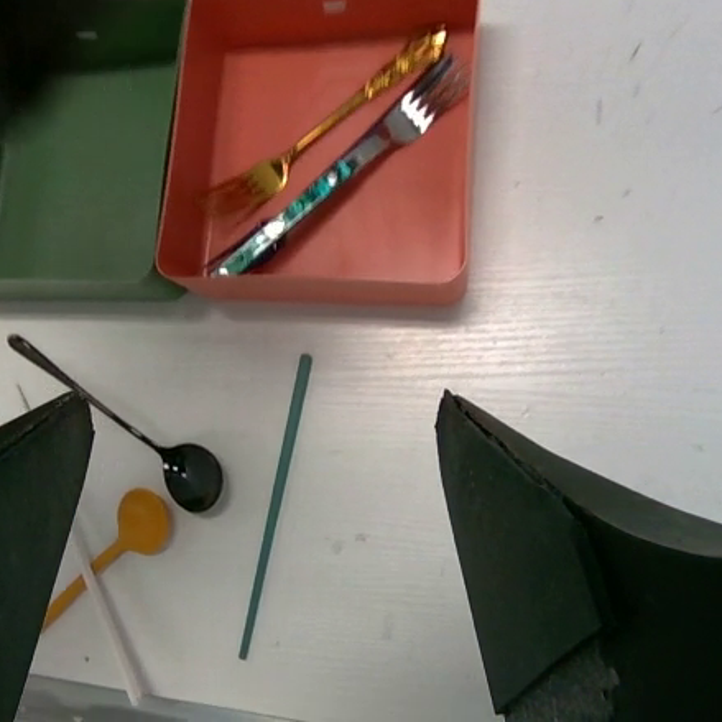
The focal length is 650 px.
Input: Operator question: is the orange spoon near column 145, row 522 to the gripper's left in this view? Format: JSON
Output: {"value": true}
Input: Along the approach direction, how far must the gripper still advance to reach the orange spoon near column 145, row 522, in m? Format: JSON
Output: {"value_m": 0.09}
Input: In order to align with the black spoon near column 115, row 418, should the arm translate left or right? Format: JSON
Output: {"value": "left"}
Input: what depth is the patterned-handle fork near column 329, row 180 at
Answer in m. Format: JSON
Output: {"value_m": 0.41}
Input: What's the depth of the teal chopstick near column 275, row 500 in this frame, in m? Format: JSON
Output: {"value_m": 0.40}
Input: Is the patterned-handle fork near column 329, row 180 to the gripper's left or to its right? Format: JSON
Output: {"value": "right"}
Input: what's the forward distance to the black spoon near column 115, row 418 from the fingertips along the approach axis
Answer in m. Format: JSON
Output: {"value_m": 0.15}
